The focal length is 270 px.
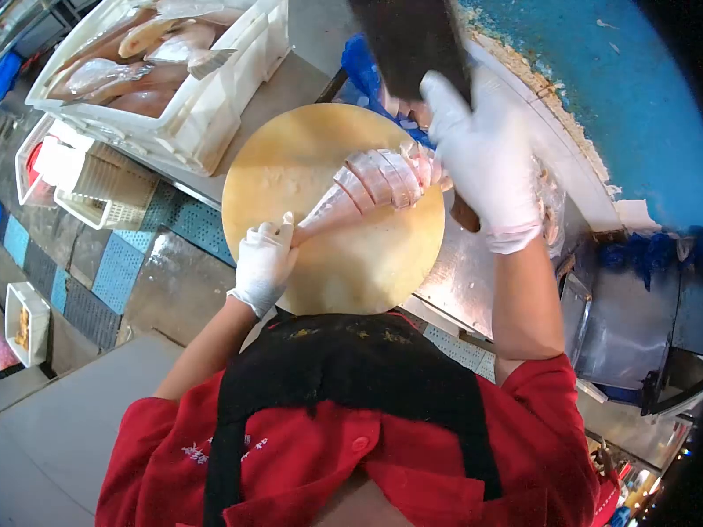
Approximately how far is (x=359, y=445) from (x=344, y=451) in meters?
0.010

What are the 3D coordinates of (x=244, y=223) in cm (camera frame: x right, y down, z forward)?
(-17.7, -6.8, 42.4)

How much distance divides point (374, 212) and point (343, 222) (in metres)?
0.055

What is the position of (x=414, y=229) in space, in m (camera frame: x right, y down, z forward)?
(0.119, -0.062, 0.495)

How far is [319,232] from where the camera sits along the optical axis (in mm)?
431

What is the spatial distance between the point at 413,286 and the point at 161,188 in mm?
1297

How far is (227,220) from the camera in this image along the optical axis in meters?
0.417

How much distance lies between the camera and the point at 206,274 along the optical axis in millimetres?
1204

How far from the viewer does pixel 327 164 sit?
452 mm

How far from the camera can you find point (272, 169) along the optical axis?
427 mm

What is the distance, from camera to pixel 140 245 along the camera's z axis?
1082 millimetres

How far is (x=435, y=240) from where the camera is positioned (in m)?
0.505

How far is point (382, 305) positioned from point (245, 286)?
24.0 centimetres

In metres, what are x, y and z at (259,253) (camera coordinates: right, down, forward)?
(-0.126, -0.014, 0.356)

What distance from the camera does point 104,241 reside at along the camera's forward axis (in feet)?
3.408

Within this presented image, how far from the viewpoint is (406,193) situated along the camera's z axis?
443mm
